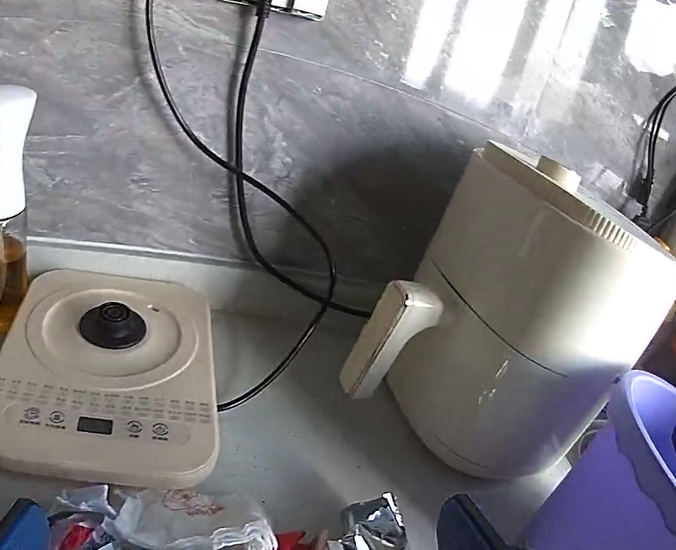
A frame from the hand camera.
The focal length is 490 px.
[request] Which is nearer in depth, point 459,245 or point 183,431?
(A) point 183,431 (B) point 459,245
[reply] (A) point 183,431
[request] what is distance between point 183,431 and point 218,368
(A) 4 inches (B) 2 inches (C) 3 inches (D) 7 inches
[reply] (A) 4 inches
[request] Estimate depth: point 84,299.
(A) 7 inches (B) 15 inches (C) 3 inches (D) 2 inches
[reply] (B) 15 inches
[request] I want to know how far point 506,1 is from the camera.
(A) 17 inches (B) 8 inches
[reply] (A) 17 inches
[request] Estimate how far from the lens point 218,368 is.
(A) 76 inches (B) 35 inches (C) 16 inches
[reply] (C) 16 inches
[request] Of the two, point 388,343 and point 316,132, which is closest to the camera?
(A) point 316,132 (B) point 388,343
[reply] (B) point 388,343
